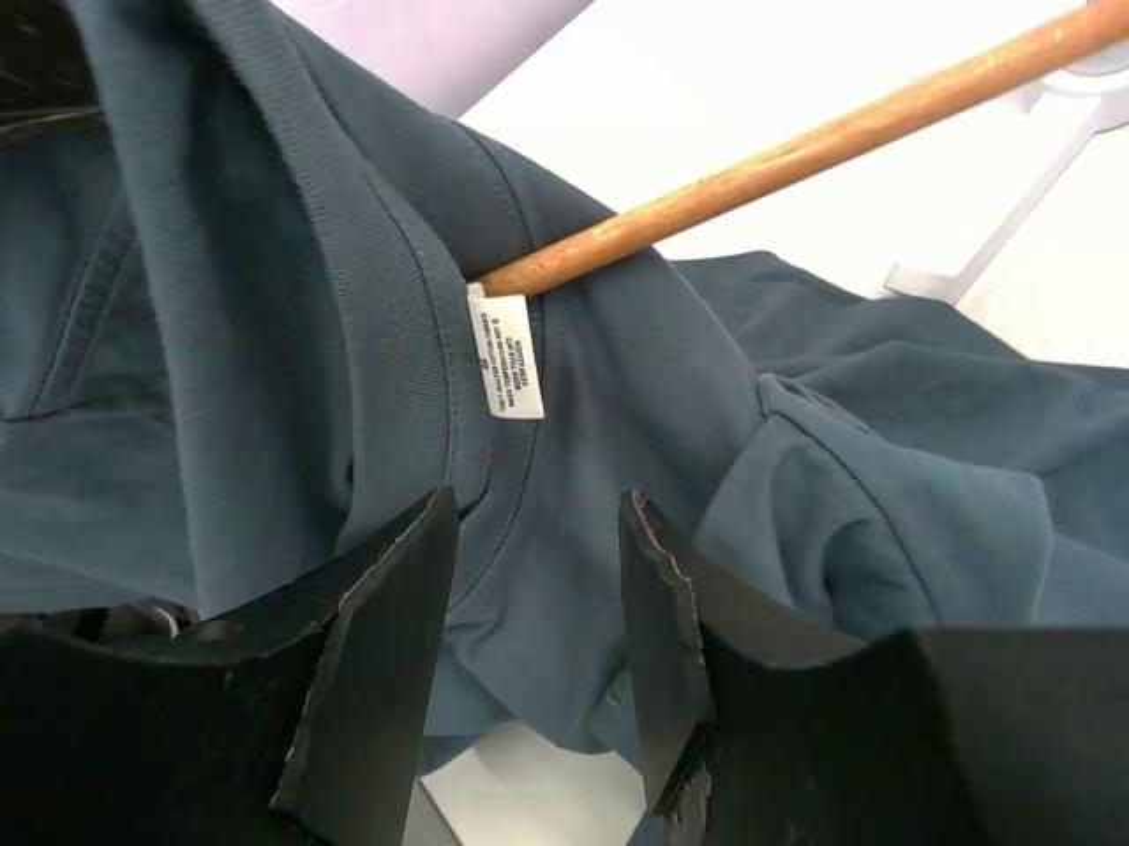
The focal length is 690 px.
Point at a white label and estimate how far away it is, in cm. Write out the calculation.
Location: (505, 351)
Endpoints: (496, 297), (516, 418)
Apparent size = sqrt((516 - 496)^2 + (418 - 297)^2) = 123 px
Physical size ≈ 2.9 cm
Distance from the camera = focal length * physical size / apparent size = 690 * 2.9 / 123 = 16.3 cm
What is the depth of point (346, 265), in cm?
13.0
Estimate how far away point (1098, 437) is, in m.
0.260
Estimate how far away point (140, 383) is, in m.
0.164
